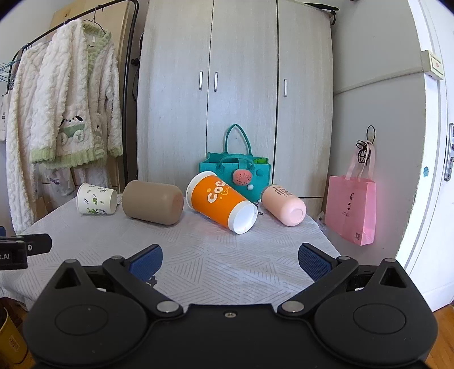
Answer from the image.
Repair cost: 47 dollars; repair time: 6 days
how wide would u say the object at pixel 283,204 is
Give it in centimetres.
5.8cm

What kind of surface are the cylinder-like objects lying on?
They are lying on a flat, pale grey tabletop.

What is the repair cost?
47 dollars

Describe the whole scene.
Black gripper parts reach in over a pale surface where several rounded, cylinder-like objects lie in a loose row, in white, brown, orange and pink. A teal bag sits behind them and a pink bag stands at the right. Tall pale cabinet doors fill the background, and light-coloured garments hang at the left.

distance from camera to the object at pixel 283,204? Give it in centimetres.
40.1cm

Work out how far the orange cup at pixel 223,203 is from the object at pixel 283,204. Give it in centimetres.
12.0cm

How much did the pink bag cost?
The photo can't show what the pink bag cost, so I can't tell.

